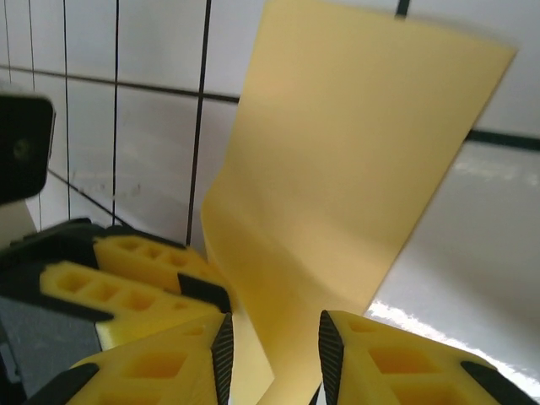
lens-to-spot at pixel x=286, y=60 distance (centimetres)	14
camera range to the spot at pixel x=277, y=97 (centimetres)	14
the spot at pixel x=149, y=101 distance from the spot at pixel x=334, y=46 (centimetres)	13
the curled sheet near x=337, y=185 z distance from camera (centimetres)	13
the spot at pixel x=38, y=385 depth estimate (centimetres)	11
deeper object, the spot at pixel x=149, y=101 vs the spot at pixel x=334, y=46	spot at pixel x=149, y=101
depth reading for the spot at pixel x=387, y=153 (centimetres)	11
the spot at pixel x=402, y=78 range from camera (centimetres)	11
